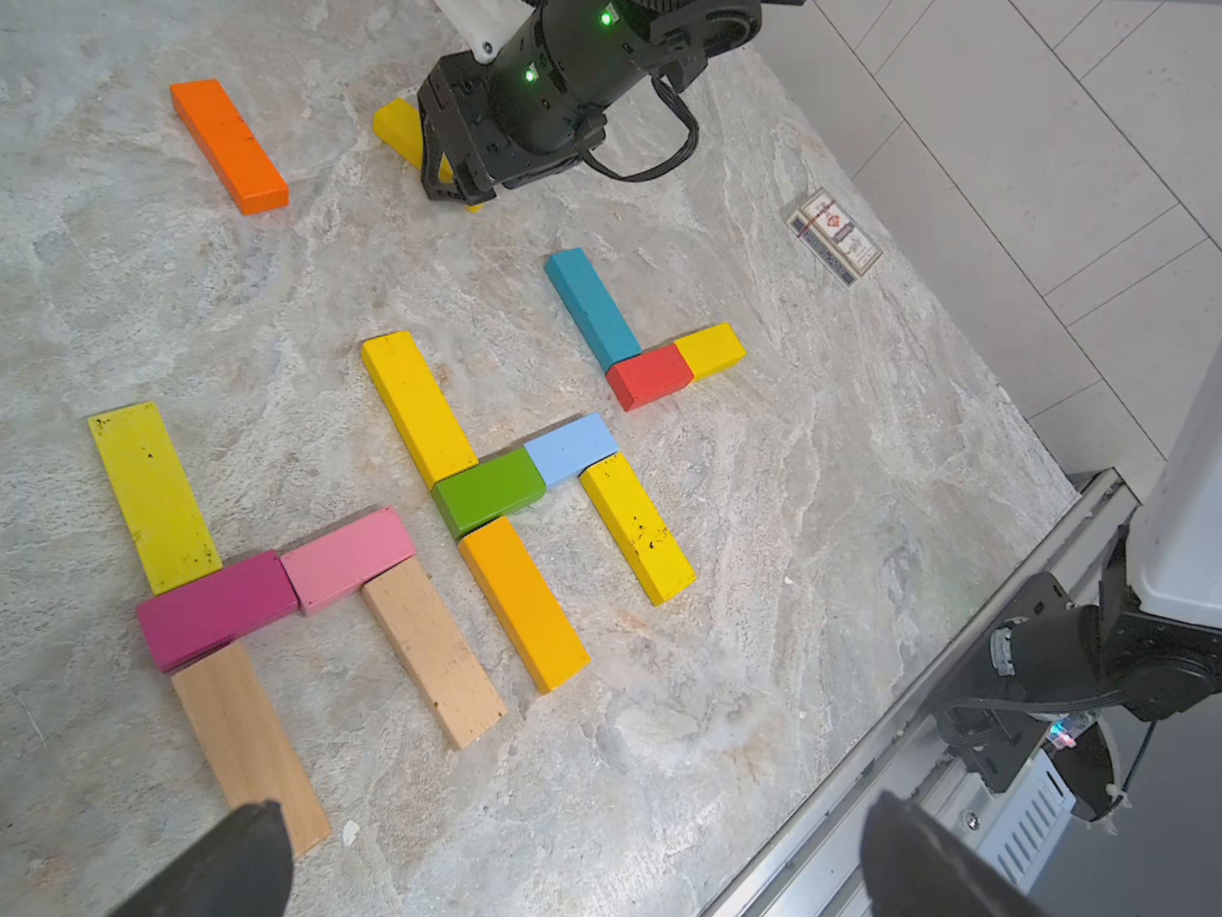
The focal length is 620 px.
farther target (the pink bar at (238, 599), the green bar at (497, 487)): green bar
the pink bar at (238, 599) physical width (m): 0.030
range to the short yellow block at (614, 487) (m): 0.385
